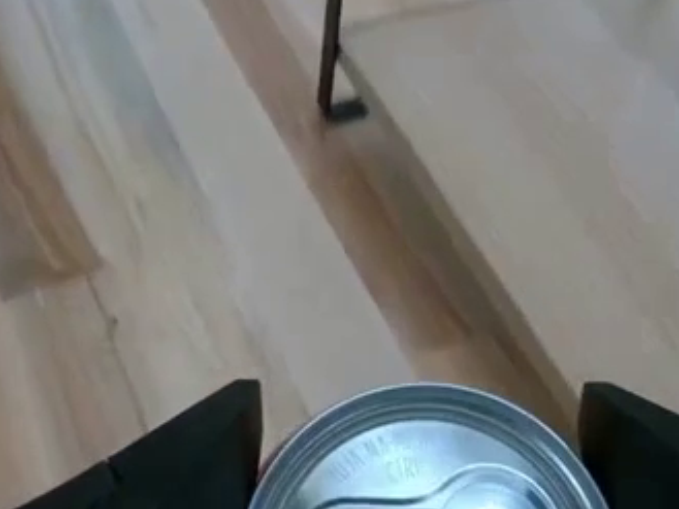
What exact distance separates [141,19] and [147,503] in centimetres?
32.8

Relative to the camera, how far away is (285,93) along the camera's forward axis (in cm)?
33.1

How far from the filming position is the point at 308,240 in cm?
28.4

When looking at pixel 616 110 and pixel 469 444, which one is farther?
pixel 616 110

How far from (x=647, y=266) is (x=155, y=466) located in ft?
0.68

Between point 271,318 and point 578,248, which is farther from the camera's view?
point 271,318

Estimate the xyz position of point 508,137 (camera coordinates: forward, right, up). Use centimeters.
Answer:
(26.3, 6.6, 4.6)

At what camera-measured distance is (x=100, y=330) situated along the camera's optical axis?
0.25 m

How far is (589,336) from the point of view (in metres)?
0.21

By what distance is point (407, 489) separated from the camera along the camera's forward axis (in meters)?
0.09

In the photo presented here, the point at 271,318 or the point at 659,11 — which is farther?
the point at 659,11

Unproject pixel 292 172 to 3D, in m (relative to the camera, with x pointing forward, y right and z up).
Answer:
(0.304, -0.021, 0.036)

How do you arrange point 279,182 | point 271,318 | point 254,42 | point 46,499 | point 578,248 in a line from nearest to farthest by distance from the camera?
point 46,499 → point 578,248 → point 271,318 → point 279,182 → point 254,42

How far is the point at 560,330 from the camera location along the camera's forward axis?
0.21 m

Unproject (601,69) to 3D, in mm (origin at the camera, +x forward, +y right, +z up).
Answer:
(294, 115, 81)

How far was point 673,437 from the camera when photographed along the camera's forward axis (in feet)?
0.26

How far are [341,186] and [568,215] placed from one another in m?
0.10

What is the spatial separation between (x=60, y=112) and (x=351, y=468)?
0.27m

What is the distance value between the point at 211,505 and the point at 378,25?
252 mm

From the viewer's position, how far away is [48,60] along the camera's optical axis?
0.33 meters

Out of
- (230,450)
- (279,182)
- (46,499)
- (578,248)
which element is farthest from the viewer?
(279,182)

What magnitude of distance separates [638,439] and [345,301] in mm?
189

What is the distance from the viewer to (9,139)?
0.976 feet
